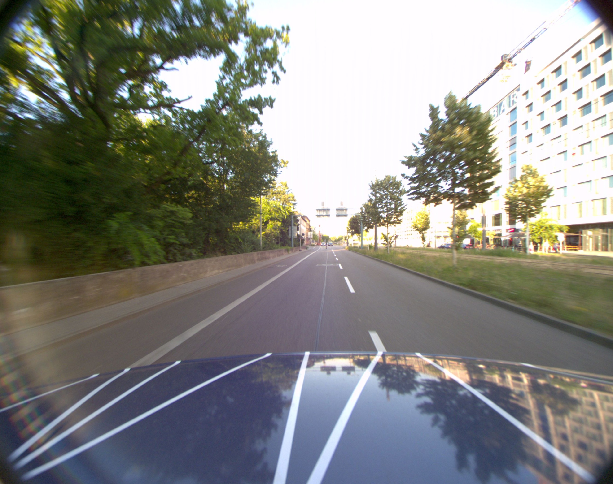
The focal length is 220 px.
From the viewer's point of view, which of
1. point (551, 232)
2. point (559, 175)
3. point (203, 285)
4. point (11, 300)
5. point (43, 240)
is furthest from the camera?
point (559, 175)

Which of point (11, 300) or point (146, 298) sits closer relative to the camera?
point (11, 300)

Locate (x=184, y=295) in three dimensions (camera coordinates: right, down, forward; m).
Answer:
(-3.95, 1.62, 6.90)

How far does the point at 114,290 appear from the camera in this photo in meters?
5.34

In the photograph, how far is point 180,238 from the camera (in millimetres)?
9012

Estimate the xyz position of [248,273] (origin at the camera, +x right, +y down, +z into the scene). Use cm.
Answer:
(-317, 157, 1151)

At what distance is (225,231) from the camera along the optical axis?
1444 centimetres

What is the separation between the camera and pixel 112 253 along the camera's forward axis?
594 centimetres

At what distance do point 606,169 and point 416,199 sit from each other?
40716mm

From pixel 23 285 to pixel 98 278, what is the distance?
1.31 metres

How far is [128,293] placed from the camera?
18.7 feet

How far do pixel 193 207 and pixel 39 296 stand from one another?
8962mm

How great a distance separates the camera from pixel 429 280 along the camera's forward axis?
8.06m

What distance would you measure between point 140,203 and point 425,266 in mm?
12715

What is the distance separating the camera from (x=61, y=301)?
4.28 meters

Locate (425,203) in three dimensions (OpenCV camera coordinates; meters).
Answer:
(5.55, -1.92, 10.15)

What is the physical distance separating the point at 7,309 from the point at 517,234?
57.0 meters

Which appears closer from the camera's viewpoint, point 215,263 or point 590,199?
point 215,263

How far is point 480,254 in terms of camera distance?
20.9 metres

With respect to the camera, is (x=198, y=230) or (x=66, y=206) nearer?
(x=66, y=206)

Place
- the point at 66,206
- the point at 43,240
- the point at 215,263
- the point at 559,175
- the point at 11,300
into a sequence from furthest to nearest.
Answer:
the point at 559,175, the point at 215,263, the point at 66,206, the point at 43,240, the point at 11,300

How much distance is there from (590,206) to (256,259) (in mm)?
47175

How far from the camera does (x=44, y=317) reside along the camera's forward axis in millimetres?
4021
